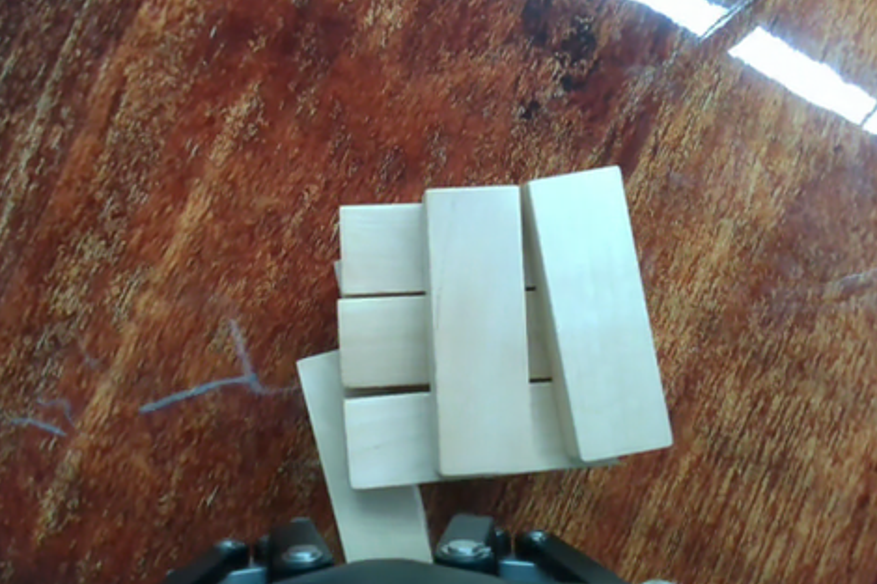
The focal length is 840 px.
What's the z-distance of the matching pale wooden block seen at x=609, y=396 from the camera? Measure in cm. 22.1 cm
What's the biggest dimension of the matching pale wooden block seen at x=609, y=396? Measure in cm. 7.4 cm
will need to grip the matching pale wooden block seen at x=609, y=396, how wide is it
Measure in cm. 2.7 cm
